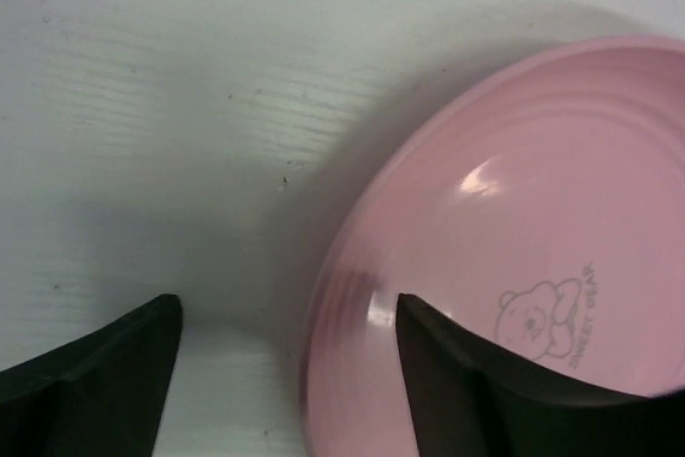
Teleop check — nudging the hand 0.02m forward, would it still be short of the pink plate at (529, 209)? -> yes
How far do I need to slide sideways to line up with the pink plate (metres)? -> right by 0.083m
